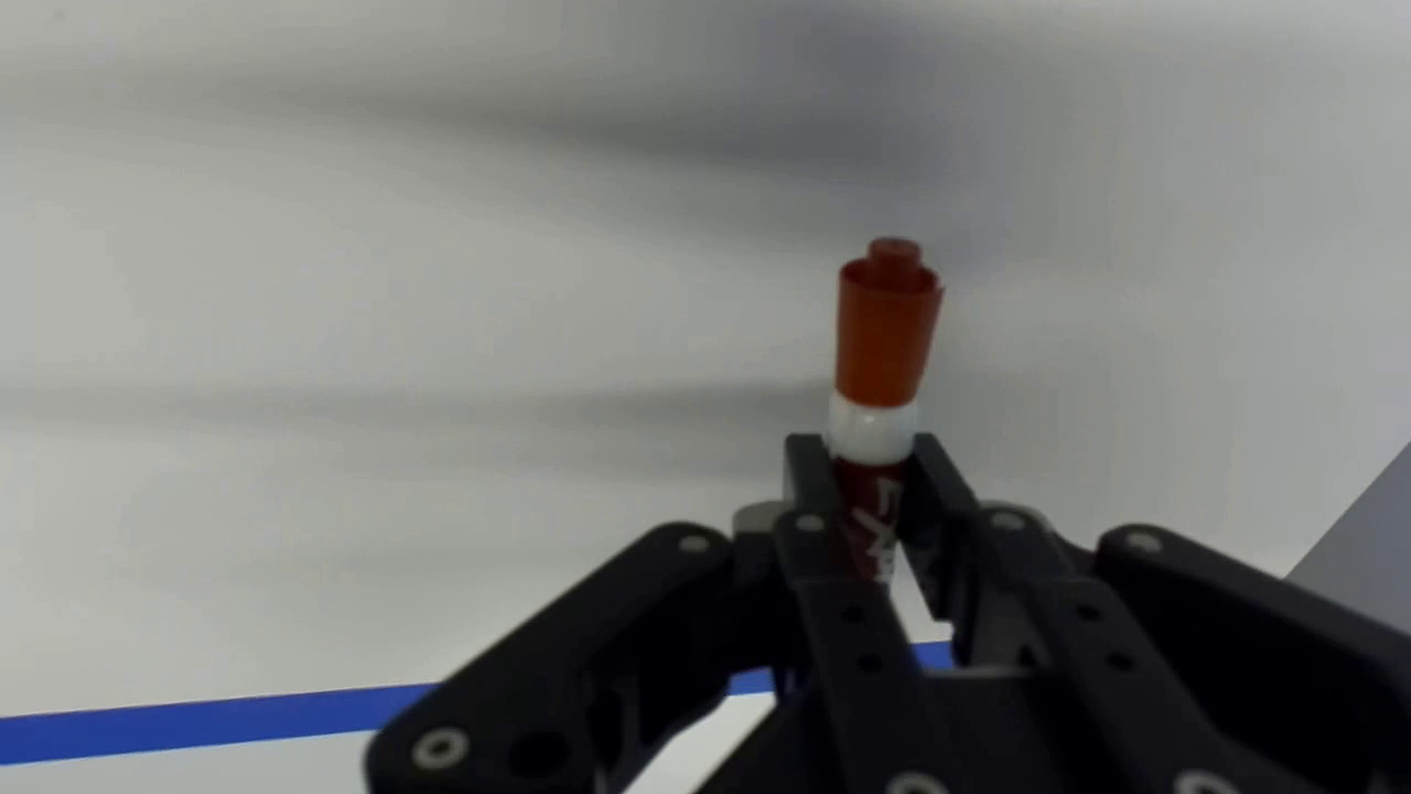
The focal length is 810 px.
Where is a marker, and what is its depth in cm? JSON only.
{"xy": [889, 288], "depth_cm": 14.2}
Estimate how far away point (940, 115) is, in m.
0.173
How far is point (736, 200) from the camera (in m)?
0.174
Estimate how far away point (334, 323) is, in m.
0.172
